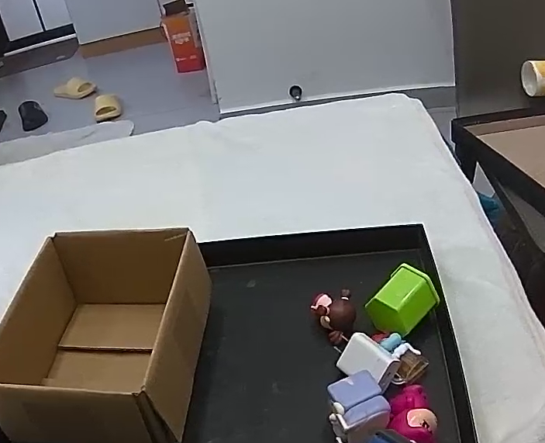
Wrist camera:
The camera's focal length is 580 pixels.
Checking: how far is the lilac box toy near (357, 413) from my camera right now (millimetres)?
417 millimeters.
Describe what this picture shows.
An open cardboard box and a black tray holding several colourful small toys sit on a white-covered surface, with slippers and an orange box on the floor behind.
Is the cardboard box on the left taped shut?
No, it's open.
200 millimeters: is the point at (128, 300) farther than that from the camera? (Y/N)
Y.
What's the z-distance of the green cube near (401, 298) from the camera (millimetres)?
503 millimeters.
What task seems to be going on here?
Probably sorting or packing small toys into a box.
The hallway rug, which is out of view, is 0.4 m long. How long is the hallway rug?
0.4 m
